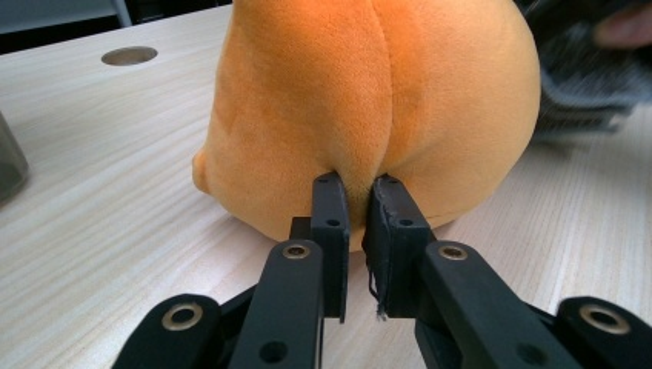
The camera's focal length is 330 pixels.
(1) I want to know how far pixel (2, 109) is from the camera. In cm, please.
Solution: 23.9
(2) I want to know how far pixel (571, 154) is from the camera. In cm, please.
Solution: 22.5
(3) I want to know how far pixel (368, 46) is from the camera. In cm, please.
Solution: 8.6
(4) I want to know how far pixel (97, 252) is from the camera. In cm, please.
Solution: 15.0
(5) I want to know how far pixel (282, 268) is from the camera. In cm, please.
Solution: 6.4
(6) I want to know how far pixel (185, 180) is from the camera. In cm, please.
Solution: 18.9
